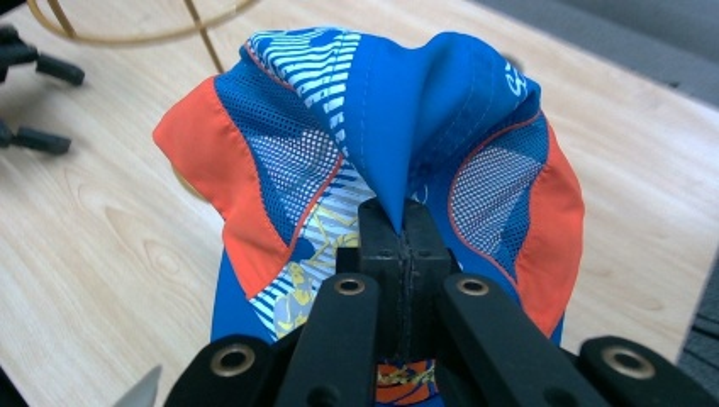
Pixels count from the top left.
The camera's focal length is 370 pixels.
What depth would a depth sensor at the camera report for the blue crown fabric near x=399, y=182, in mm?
97 mm.
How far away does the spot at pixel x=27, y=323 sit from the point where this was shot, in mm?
293 mm.
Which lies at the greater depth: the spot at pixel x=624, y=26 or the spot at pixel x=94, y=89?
The spot at pixel x=624, y=26.
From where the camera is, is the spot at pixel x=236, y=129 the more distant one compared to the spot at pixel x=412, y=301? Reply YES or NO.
YES.
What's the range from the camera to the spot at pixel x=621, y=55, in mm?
1263 mm.
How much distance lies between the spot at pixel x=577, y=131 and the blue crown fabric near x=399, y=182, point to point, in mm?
356 mm.
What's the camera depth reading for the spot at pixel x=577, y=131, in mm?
373 mm.
